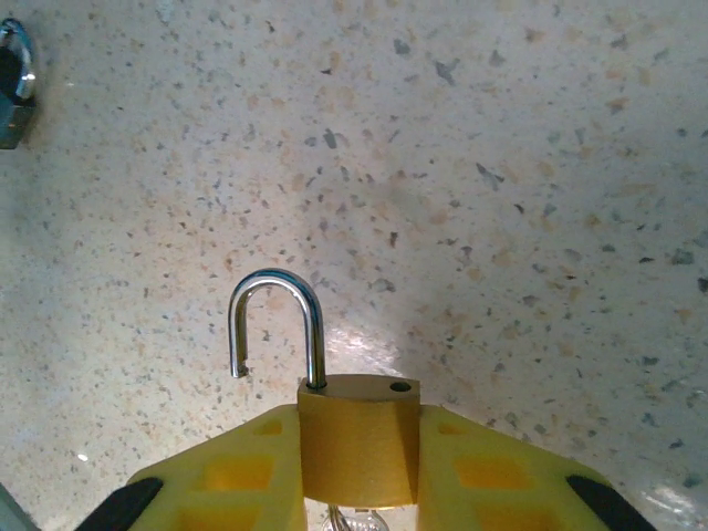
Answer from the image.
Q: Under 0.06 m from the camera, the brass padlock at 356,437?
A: No.
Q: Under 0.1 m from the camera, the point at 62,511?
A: No.
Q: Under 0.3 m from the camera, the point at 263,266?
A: Yes.
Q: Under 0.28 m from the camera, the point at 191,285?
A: Yes.
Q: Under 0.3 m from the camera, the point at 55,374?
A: Yes.
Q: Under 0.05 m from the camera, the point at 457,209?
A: No.
